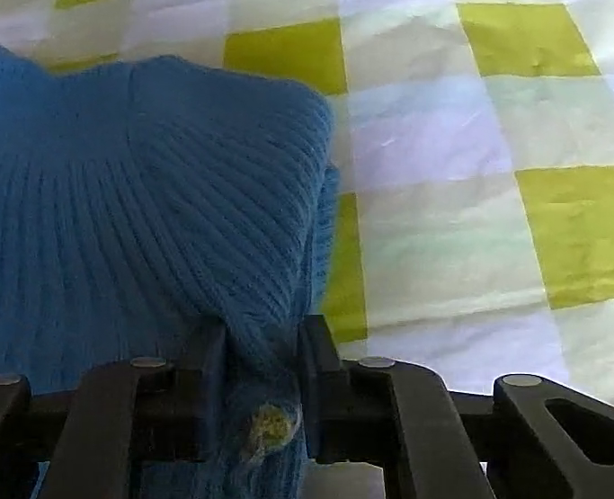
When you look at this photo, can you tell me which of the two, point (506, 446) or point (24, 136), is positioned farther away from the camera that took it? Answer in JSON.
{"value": "point (24, 136)"}
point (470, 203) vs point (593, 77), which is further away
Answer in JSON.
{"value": "point (593, 77)"}
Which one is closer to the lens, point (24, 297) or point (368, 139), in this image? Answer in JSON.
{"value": "point (24, 297)"}
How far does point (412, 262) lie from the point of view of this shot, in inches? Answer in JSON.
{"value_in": 8.3}
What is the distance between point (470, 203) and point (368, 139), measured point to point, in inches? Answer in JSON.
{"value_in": 1.9}
